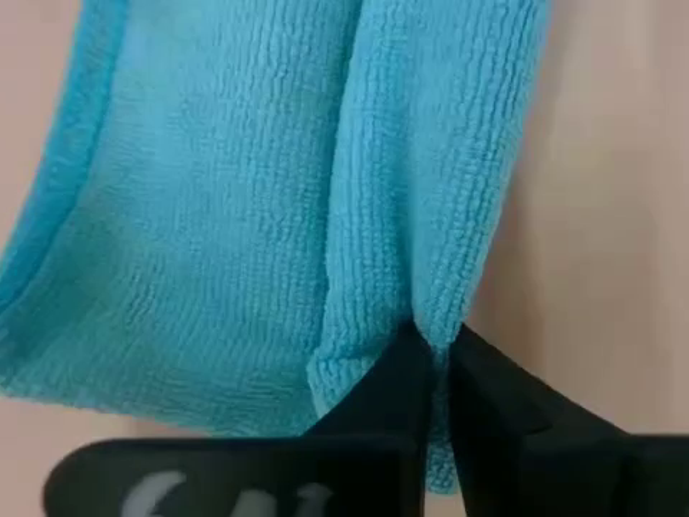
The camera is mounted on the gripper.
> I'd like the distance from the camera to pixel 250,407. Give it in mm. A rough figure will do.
117 millimetres
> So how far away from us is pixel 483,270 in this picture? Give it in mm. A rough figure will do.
104 millimetres
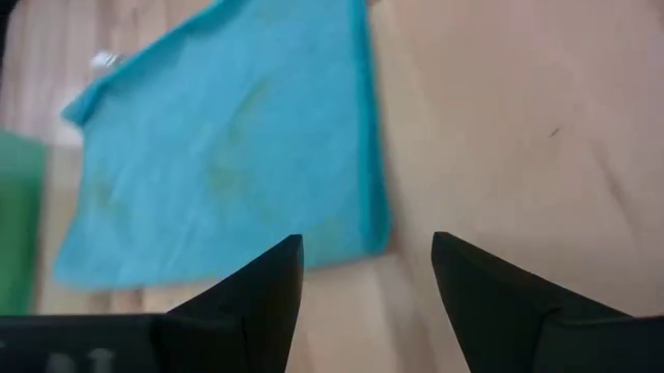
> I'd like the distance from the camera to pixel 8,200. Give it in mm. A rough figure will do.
342 millimetres
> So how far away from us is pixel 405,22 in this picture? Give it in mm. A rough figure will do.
163 millimetres
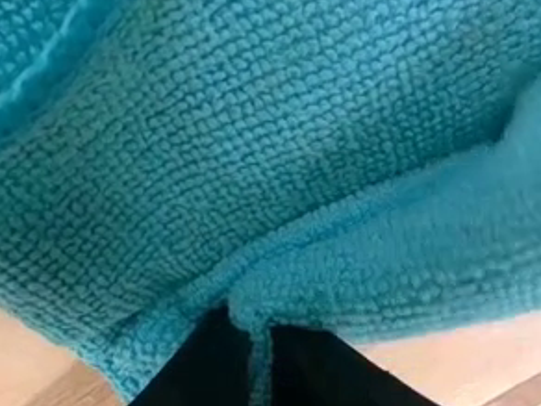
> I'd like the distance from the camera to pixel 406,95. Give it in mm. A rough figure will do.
98 millimetres
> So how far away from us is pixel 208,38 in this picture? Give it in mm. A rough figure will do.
85 millimetres
